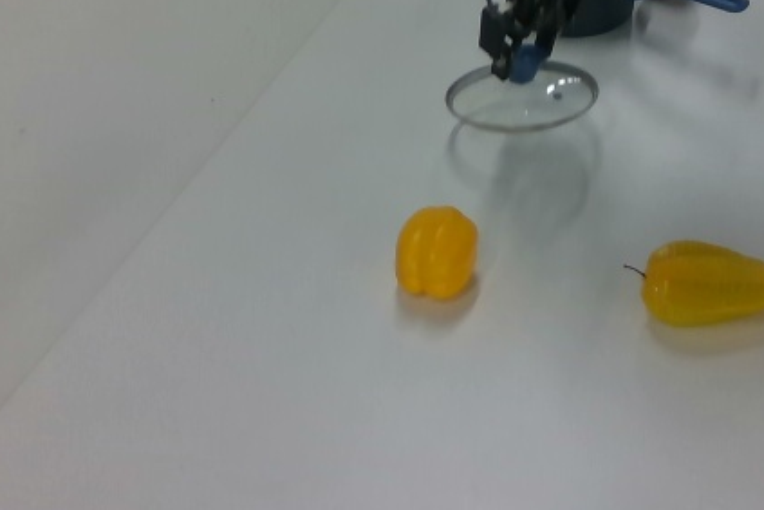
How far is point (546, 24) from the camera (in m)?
1.191
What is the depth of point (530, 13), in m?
1.120
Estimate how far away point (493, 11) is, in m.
1.097
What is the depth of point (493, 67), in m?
1.175
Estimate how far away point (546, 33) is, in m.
1.196
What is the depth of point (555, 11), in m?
1.147
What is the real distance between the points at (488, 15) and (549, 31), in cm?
11.6
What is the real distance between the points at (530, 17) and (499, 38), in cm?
4.0
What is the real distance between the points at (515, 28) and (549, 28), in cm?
6.9
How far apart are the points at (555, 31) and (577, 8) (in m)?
0.034
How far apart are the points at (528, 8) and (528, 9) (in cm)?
0.3
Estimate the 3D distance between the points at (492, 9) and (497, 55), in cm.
5.5
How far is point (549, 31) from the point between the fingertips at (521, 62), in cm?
4.5
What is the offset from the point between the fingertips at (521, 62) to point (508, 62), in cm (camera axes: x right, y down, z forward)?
-1.8, 0.4, -4.2
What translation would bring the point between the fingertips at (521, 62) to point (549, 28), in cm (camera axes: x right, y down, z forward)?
2.9, -3.6, -1.4
